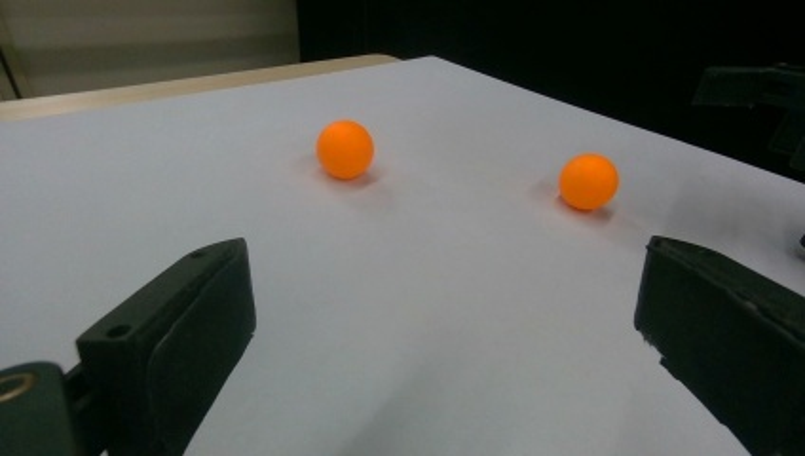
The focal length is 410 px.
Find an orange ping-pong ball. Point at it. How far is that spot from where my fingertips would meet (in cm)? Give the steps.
Where the fingertips would meet: pixel (437, 255), depth ~ 11.4 cm
Orange ping-pong ball: pixel (587, 177), depth ~ 28.2 cm
Ahead = object depth - fingertip depth = 28.2 - 11.4 = 16.8 cm
Right of the fingertips ~ 11.7 cm
Down from the fingertips ~ -4.2 cm
Distance = sqrt(ahead**2 + right**2 + down**2) = sqrt(16.8**2 + 11.7**2 + (-4.2)**2) = 20.9 cm
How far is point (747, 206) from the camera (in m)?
0.350
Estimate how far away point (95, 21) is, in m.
1.195
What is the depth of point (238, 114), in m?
0.353
